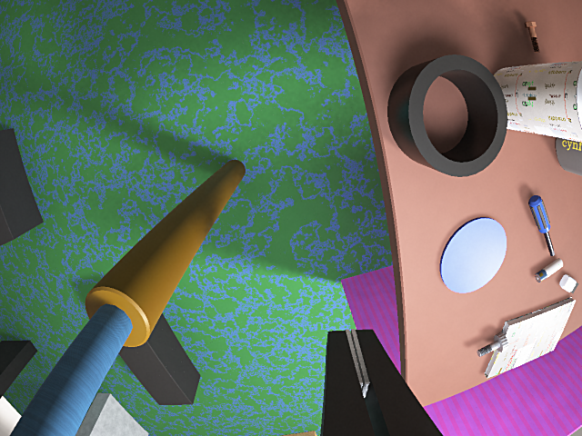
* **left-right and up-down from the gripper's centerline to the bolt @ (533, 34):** 243 millimetres to the right, 198 millimetres up
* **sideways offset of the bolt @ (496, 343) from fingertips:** 275 millimetres to the right
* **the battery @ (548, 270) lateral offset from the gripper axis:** 336 millimetres to the right
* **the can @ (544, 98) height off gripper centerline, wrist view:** 113 millimetres up
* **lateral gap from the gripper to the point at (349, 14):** 30 millimetres to the right
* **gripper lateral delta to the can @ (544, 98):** 177 millimetres to the right
